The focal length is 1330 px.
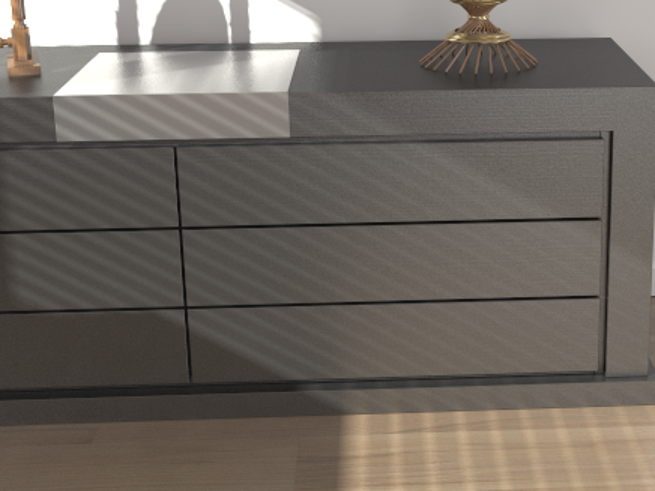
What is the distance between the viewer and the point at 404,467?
229cm

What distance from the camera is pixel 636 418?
242 centimetres

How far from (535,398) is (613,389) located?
147 millimetres

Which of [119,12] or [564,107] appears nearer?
[564,107]

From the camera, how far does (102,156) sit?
2363 mm

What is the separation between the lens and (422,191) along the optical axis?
7.76ft

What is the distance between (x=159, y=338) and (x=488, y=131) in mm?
707

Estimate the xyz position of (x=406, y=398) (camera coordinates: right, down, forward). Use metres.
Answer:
(0.15, 0.28, 2.47)

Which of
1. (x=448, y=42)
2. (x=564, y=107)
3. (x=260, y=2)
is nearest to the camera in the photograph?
(x=564, y=107)

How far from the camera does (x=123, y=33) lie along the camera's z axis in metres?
2.86

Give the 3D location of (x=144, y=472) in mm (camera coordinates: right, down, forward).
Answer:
(-306, 383, 2318)

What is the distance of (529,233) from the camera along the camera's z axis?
238cm

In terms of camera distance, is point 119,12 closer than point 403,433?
No

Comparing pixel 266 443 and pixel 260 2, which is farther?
pixel 260 2

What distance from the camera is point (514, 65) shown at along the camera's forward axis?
250 cm

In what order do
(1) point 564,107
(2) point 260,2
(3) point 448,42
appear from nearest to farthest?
(1) point 564,107, (3) point 448,42, (2) point 260,2

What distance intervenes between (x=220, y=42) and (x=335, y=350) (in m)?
0.77

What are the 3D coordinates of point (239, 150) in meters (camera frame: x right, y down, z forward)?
(-0.15, -0.17, 2.35)

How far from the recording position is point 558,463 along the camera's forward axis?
2270mm

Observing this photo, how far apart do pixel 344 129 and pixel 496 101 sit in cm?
27

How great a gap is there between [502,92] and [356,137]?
0.27 meters

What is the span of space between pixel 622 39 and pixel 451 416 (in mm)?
937

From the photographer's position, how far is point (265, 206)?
7.82ft
